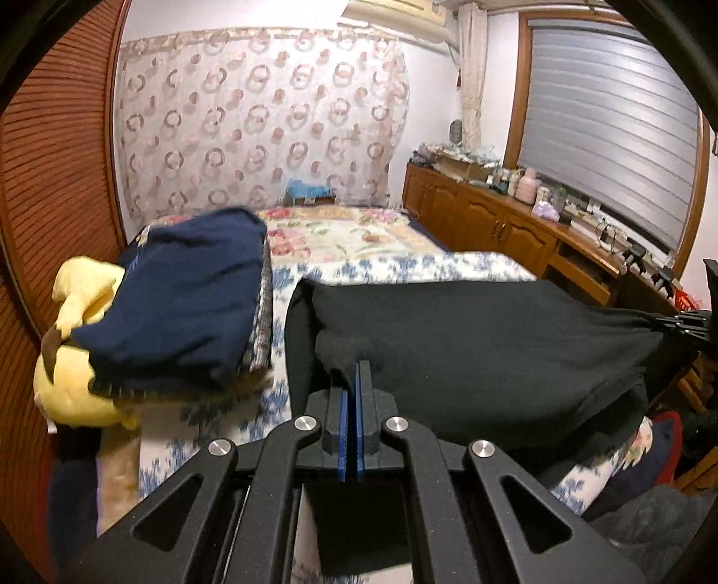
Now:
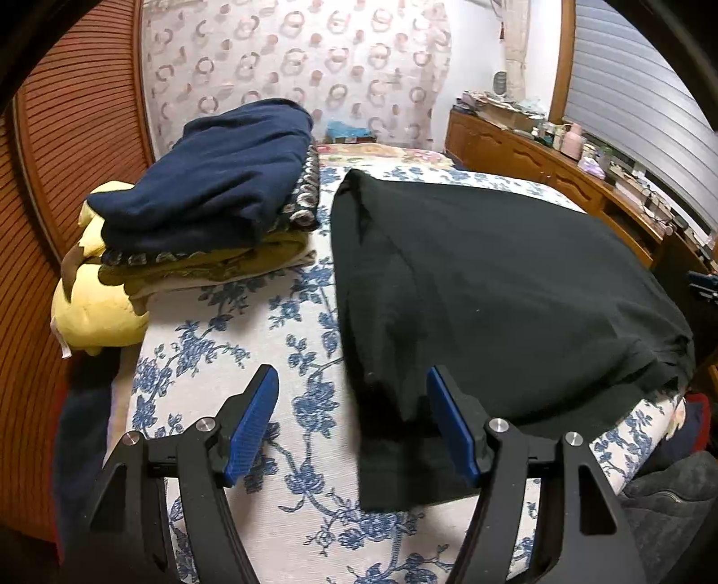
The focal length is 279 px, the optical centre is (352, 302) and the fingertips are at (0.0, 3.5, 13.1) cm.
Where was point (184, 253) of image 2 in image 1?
[165, 390]
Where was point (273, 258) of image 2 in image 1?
[238, 389]
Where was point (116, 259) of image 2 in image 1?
[107, 389]
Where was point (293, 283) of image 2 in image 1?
[257, 408]
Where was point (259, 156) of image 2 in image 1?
[218, 302]
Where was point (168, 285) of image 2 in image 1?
[152, 404]
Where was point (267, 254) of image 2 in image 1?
[233, 388]
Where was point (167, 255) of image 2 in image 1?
[151, 391]
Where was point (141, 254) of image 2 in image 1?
[129, 389]
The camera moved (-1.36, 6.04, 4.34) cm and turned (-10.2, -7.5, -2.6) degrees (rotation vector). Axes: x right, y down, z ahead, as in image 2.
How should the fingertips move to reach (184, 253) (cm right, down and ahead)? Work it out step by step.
Match in image 1: (165, 390)
Lens distortion: too large to triangulate
Depth ≈ 14.7 cm
Right of the camera ≈ -10.3 cm
Down from the camera ≈ -3.0 cm
Offset = (right, down, depth) - fingertips = (-10.3, -3.0, 14.7) - (0.0, 3.5, 13.1) = (-10.3, -6.5, 1.6) cm
Would closing now pinch that exact spot? no
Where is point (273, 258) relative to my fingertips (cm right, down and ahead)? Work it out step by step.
Match in image 1: (238, 389)
Lens distortion: too large to triangulate
Depth ≈ 18.9 cm
Right of the camera ≈ -5.6 cm
Down from the camera ≈ -3.1 cm
Offset = (right, down, depth) - fingertips = (-5.6, -3.1, 18.9) - (0.0, 3.5, 13.1) = (-5.6, -6.6, 5.8) cm
Would closing now pinch that exact spot? no
